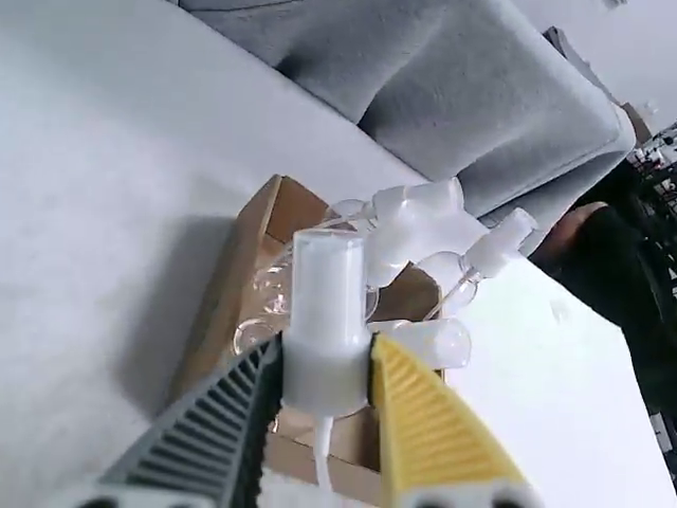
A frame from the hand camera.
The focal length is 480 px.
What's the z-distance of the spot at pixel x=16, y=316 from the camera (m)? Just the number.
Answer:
0.215
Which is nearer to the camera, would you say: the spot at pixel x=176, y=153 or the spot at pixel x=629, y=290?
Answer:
spot at pixel x=176, y=153
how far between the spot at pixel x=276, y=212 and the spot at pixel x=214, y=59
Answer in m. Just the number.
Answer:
0.163
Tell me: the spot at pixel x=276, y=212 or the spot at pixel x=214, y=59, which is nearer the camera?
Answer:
spot at pixel x=276, y=212
